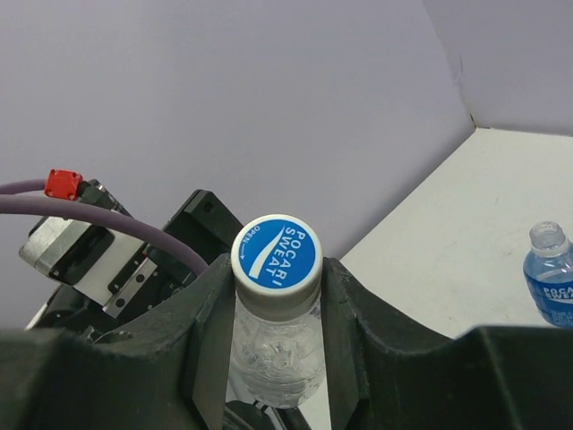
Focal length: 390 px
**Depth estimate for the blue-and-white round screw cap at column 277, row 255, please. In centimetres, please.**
~12.5 cm

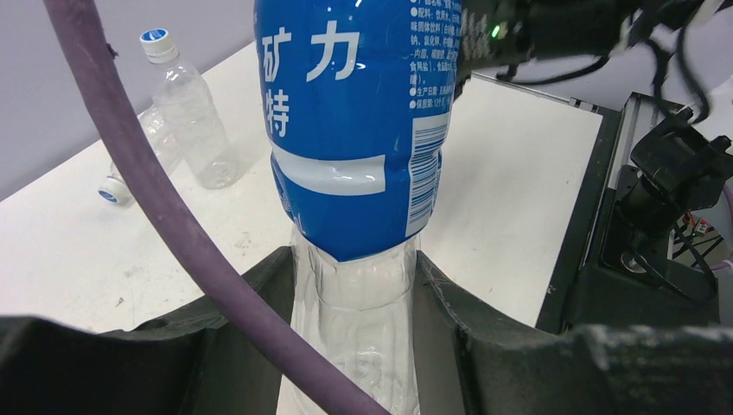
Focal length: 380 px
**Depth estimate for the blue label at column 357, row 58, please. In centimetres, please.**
~8.3 cm

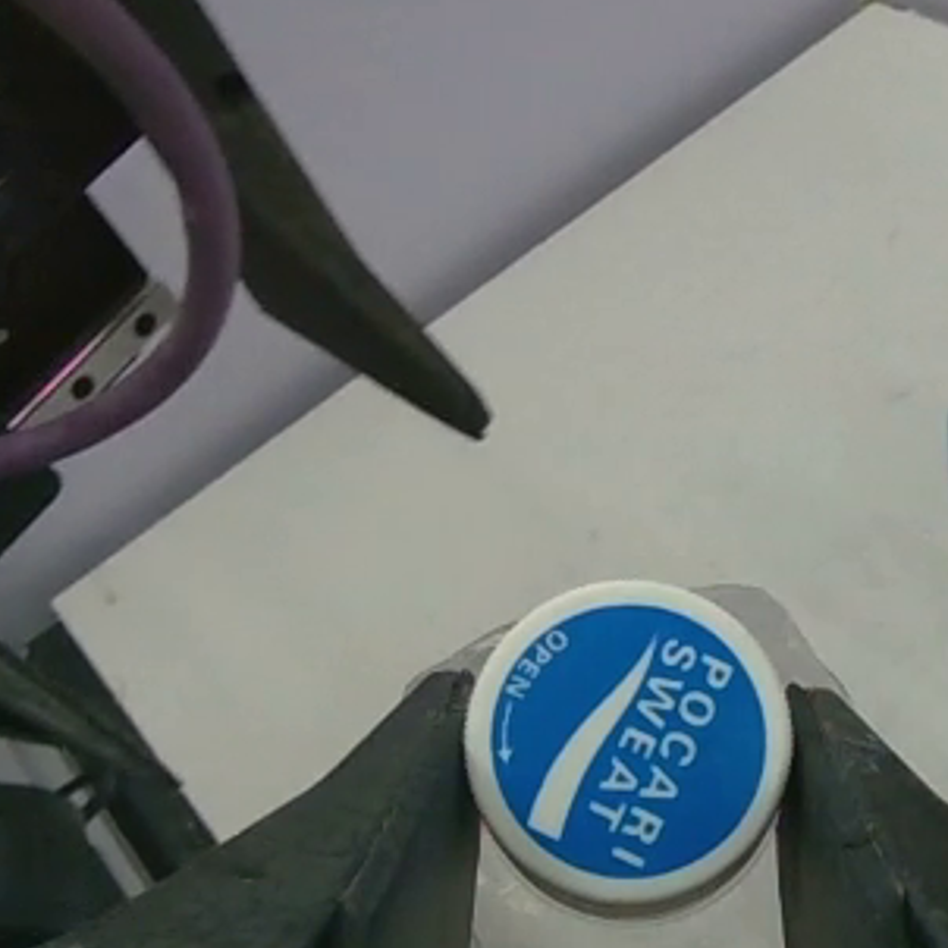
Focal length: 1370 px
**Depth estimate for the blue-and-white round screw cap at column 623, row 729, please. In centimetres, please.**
~12.1 cm

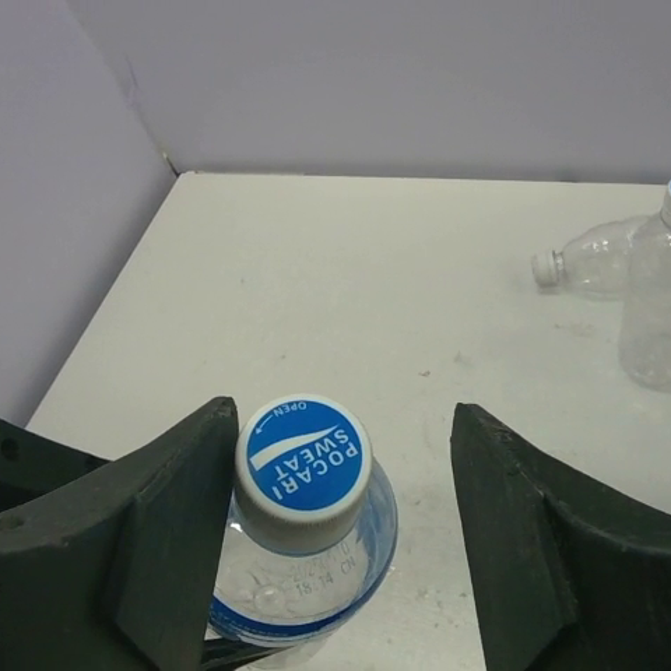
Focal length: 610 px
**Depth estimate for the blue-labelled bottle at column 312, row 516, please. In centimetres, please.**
~12.6 cm

